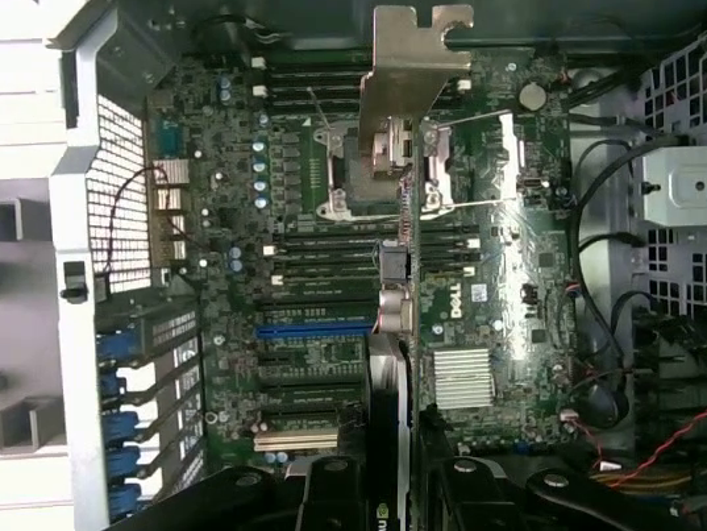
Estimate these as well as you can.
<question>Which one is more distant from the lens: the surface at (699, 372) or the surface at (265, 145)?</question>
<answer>surface at (265, 145)</answer>
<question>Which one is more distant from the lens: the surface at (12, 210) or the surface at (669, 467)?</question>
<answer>surface at (12, 210)</answer>
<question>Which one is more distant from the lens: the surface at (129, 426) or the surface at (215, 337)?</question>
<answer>surface at (215, 337)</answer>
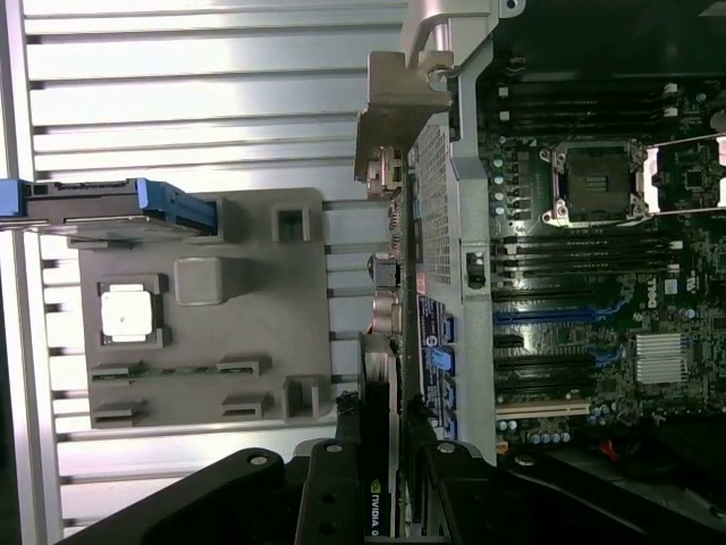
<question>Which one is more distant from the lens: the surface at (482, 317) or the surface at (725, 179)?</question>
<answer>surface at (725, 179)</answer>
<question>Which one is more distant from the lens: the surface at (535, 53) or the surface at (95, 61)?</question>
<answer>surface at (95, 61)</answer>
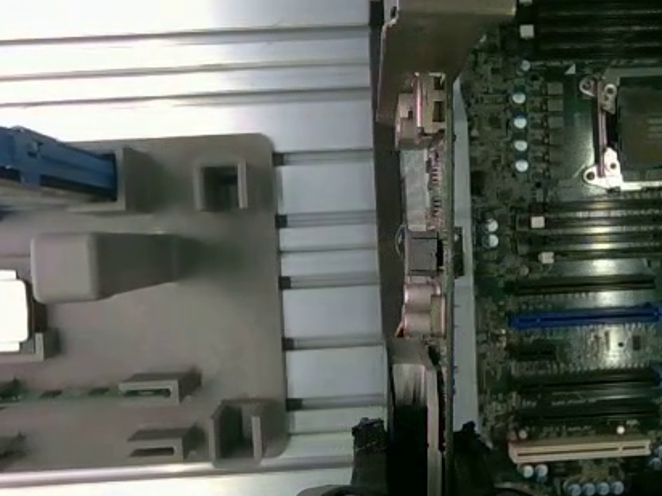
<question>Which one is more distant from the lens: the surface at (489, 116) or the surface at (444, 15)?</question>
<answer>surface at (489, 116)</answer>
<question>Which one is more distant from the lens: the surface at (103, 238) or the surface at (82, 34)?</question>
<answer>surface at (82, 34)</answer>
